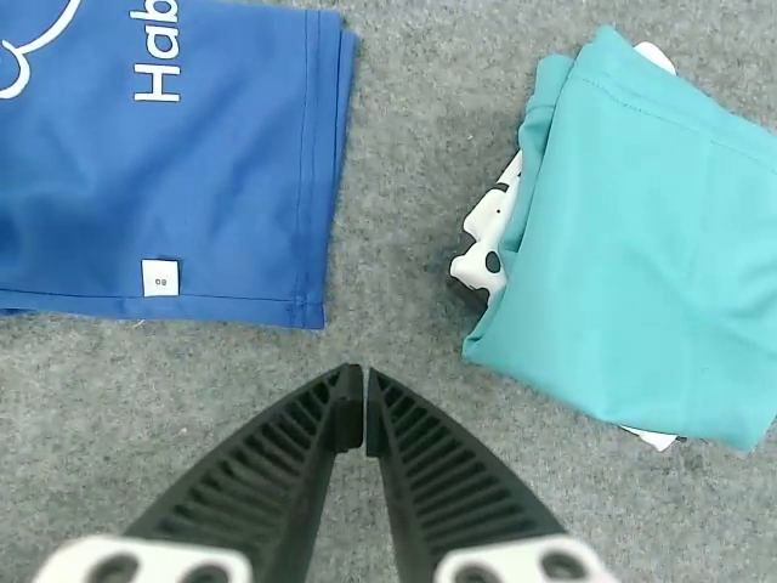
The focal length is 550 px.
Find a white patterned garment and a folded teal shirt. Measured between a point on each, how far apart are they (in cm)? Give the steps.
White patterned garment: pixel (491, 231), depth ≈ 25.6 cm
Folded teal shirt: pixel (630, 243), depth ≈ 25.0 cm
Gap in the image plane ≈ 6.3 cm
Depth gap = 25.6 - 25.0 = 0.6 cm
Total distance = √(gap in the image plane² + depth gap²) = √(6.3² + 0.6²) = 6.3 cm
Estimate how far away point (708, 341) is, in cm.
25.5
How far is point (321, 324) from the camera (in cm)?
25.8
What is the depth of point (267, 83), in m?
0.258
